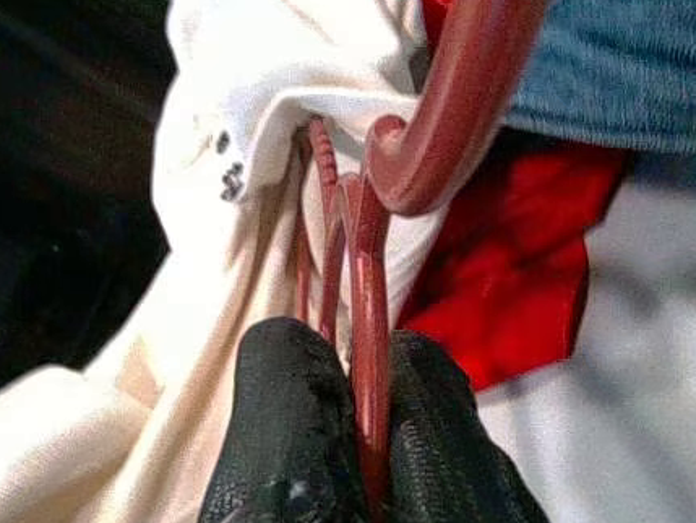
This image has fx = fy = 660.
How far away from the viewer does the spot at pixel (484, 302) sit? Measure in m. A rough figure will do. About 0.22 meters.
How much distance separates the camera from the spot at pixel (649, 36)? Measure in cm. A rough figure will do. About 14 centimeters.
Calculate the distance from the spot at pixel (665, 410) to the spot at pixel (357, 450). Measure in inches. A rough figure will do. About 4 inches.
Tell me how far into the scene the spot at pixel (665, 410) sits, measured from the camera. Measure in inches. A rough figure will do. About 6 inches.
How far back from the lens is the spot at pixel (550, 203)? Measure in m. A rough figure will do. About 0.22 meters.
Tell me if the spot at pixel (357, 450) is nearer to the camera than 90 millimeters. Yes.
